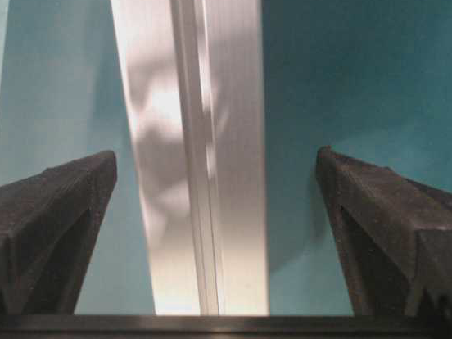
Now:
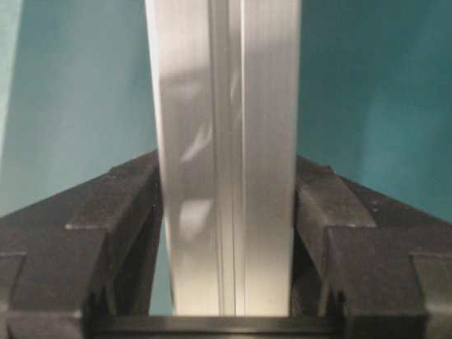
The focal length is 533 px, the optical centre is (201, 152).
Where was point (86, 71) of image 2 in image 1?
[82, 76]
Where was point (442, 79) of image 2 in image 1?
out of view
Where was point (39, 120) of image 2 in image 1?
[33, 132]
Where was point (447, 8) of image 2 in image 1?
out of view
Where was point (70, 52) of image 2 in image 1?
[64, 56]
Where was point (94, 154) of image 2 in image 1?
hidden
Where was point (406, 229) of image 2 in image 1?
out of view
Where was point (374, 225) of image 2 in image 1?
on the gripper
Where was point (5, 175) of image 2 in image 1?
out of view
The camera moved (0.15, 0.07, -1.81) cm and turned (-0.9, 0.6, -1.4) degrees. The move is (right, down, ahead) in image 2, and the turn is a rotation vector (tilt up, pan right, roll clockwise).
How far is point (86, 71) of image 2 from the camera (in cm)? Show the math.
Same point in image 1: (82, 76)
Lens distortion: small
Without the rotation = (82, 76) rotated by (0.9, -0.6, 1.4) degrees = (78, 64)
Parallax in x = 78 - 86 = -8 px, too small to triangulate
Depth by eye ≈ 18.4 cm
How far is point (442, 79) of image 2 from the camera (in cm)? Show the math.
Same point in image 1: out of view, so can't triangulate
Depth by eye ≈ 19.6 cm
